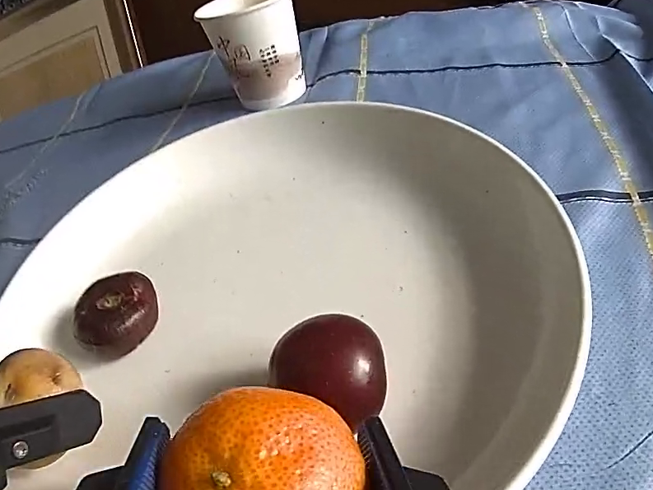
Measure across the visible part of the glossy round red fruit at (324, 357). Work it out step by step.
Actual size ≈ 3.5 cm
Endpoints: (284, 336), (385, 389)
Size in pixels = √((385 - 284)² + (389 - 336)²) = 114 px
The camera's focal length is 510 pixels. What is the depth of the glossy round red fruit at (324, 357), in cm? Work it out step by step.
Depth = focal length · actual size / size in pixels = 510 · 3.5 / 114 = 15.7 cm
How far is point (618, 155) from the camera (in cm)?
22.6
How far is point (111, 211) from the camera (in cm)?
27.3
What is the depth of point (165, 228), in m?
0.274
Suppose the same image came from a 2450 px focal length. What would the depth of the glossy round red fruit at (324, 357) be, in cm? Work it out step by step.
Depth = focal length · actual size / size in pixels = 2450 · 3.5 / 114 = 75.2 cm
